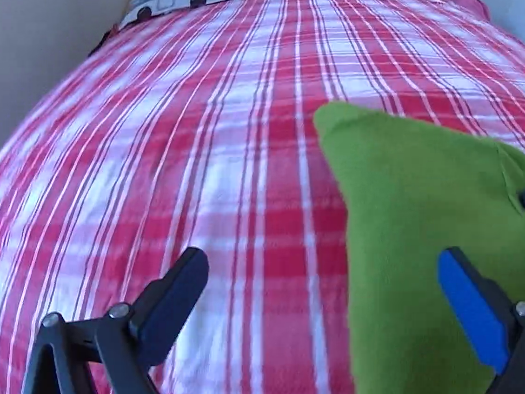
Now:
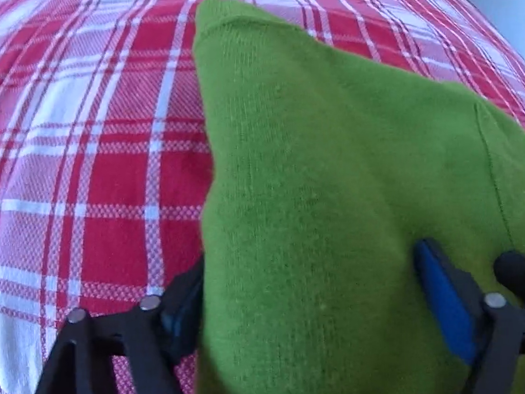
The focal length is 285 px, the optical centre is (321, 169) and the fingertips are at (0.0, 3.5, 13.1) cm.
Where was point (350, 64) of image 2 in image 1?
[421, 138]
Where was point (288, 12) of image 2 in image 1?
[371, 102]
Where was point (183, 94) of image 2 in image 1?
[316, 168]
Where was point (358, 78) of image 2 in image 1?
[426, 148]
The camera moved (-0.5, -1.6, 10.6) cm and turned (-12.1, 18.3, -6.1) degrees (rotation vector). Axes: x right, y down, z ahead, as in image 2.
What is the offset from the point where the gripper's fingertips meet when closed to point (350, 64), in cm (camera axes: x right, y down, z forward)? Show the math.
In image 1: (421, 138)
Lens distortion: too large to triangulate
Depth by eye ~ 15.0 cm
Right of the camera ~ 1.6 cm
Down from the camera ~ -5.8 cm
From the fingertips = (right, down, depth) - fingertips = (1.6, -5.8, 15.0) - (0.0, 3.5, 13.1) = (1.6, -9.3, 1.9) cm
If I closed now, would that point be between the fingertips? no
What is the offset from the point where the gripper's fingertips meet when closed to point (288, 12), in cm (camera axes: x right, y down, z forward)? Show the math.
In image 1: (371, 102)
Lens distortion: too large to triangulate
Depth by eye ~ 24.6 cm
Right of the camera ~ -3.3 cm
Down from the camera ~ -15.3 cm
From the fingertips = (right, down, depth) - fingertips = (-3.3, -15.3, 24.6) - (0.0, 3.5, 13.1) = (-3.3, -18.8, 11.5) cm
If I closed now, would that point be between the fingertips? no
